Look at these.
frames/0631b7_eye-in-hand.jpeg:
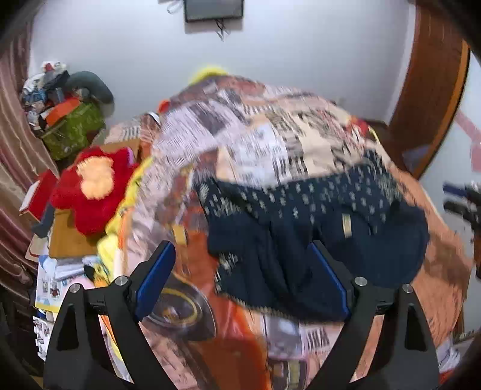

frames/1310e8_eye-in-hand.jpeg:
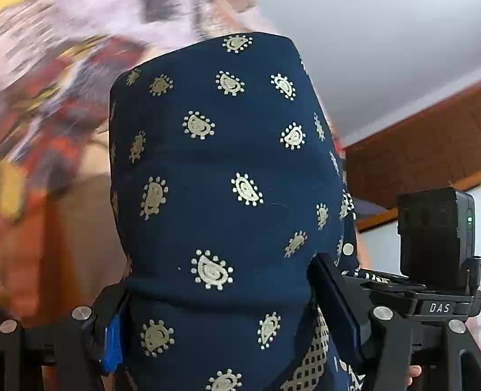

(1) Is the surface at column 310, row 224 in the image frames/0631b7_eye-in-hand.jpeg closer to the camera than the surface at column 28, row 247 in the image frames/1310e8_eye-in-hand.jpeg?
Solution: No.
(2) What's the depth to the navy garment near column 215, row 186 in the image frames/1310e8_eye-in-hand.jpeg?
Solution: ~3.6 inches.
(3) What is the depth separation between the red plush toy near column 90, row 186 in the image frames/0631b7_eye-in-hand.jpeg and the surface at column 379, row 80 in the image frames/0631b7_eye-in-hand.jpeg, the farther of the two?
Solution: ~37.4 inches.
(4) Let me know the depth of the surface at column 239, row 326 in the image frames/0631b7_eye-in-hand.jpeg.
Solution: ~9.6 inches.
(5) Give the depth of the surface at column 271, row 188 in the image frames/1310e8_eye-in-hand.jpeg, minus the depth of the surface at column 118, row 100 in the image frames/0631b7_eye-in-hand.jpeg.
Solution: -42.5 inches.
